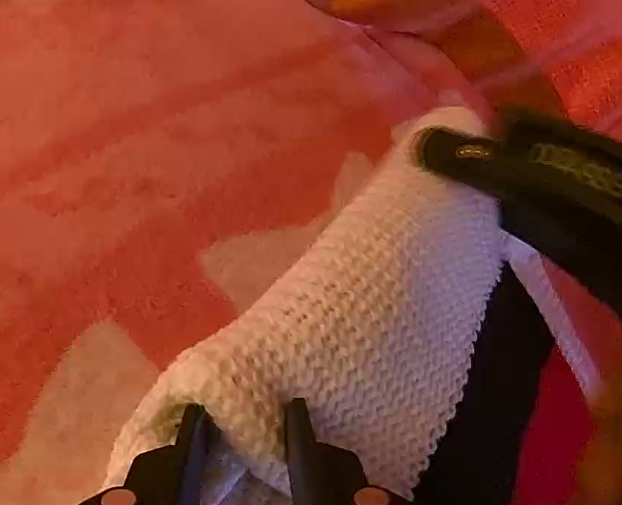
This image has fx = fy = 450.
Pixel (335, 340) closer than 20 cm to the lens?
yes

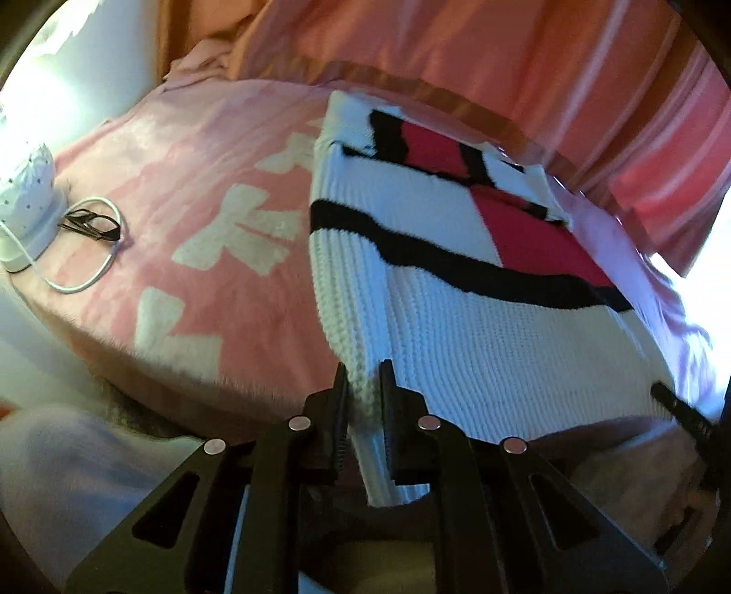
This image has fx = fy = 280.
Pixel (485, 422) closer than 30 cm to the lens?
yes

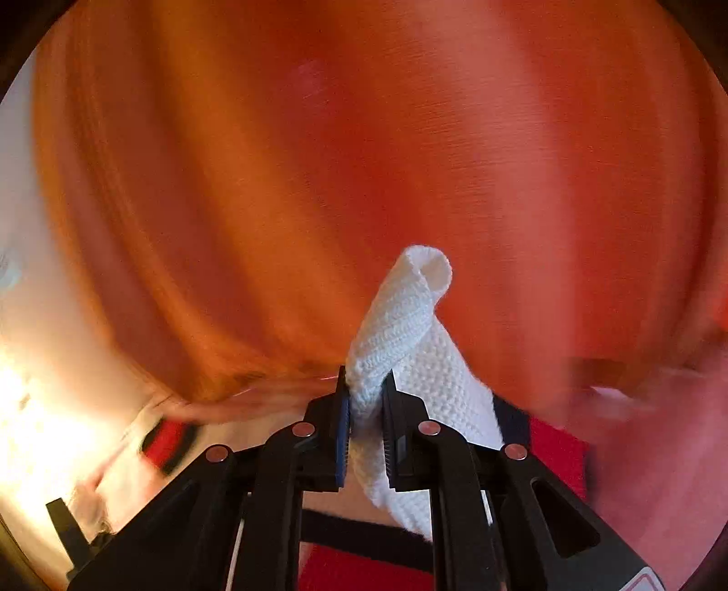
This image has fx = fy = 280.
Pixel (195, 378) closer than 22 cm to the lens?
no

